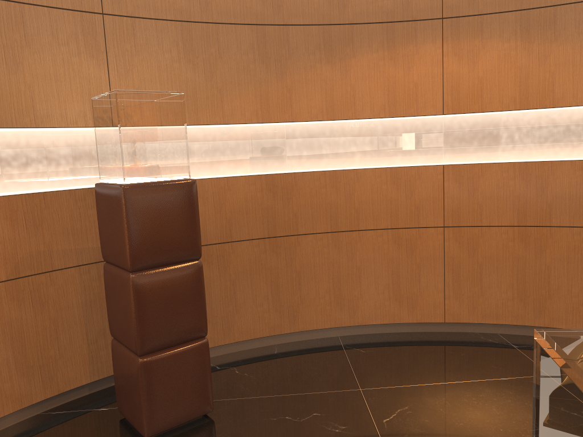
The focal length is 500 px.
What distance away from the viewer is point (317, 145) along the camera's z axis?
4.11 meters

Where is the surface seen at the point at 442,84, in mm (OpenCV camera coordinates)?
(1212, -1075, 4047)

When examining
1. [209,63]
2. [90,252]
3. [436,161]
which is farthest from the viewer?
[436,161]

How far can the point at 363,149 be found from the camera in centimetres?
415

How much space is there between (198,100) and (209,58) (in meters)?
0.32

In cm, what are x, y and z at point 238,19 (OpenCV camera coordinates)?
(-40, -151, 383)

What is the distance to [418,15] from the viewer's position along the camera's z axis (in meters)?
3.99

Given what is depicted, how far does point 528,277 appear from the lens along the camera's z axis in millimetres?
4096

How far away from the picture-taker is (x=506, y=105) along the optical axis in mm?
3962

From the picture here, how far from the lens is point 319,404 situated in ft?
10.7

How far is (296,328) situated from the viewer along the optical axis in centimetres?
427

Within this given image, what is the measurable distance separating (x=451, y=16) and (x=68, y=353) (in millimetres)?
3753

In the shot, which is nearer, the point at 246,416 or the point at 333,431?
the point at 333,431

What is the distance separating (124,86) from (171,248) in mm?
1333

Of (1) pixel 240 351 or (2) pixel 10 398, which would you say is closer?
(2) pixel 10 398

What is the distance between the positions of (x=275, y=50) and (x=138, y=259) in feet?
6.74

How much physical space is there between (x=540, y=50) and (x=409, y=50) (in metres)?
0.97

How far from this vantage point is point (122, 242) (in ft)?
9.06

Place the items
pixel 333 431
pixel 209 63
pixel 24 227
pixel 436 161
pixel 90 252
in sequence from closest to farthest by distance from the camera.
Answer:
pixel 333 431, pixel 24 227, pixel 90 252, pixel 209 63, pixel 436 161

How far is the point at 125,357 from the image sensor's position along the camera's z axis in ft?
9.74

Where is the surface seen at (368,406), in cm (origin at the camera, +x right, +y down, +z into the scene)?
(49, 119, 320)

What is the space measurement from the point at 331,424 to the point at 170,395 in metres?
0.97

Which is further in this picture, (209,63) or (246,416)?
(209,63)
